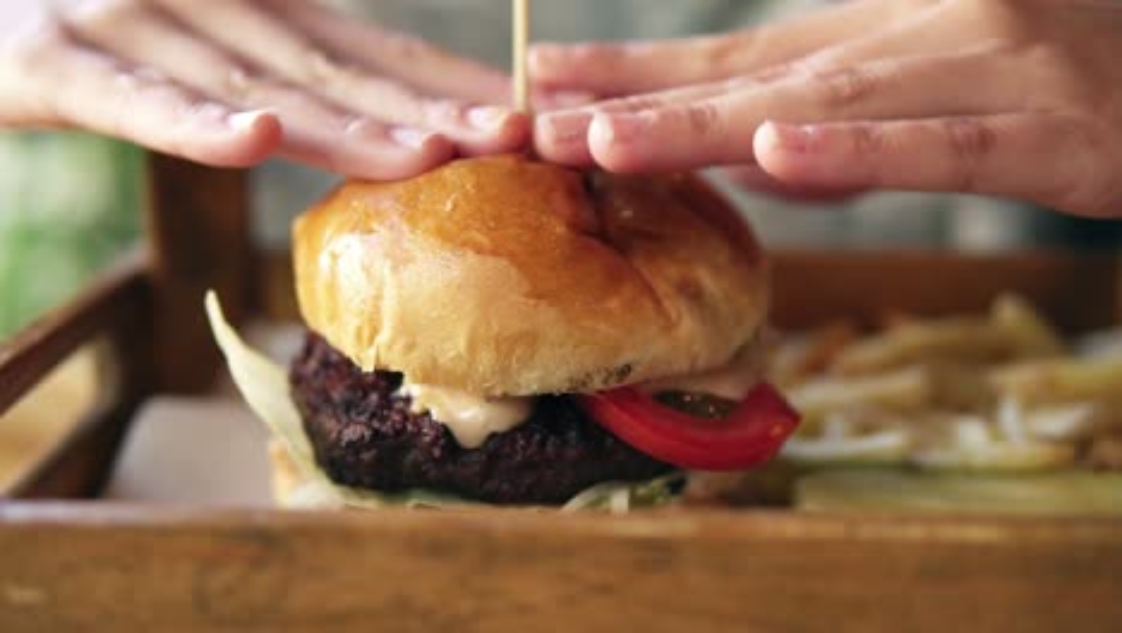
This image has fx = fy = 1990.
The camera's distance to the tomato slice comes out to 449 mm.
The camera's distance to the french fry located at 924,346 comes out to 598 mm.
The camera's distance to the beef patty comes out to 437 mm.
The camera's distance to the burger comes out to 424 mm.
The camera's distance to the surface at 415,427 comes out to 438 mm.
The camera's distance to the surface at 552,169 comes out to 447 mm.
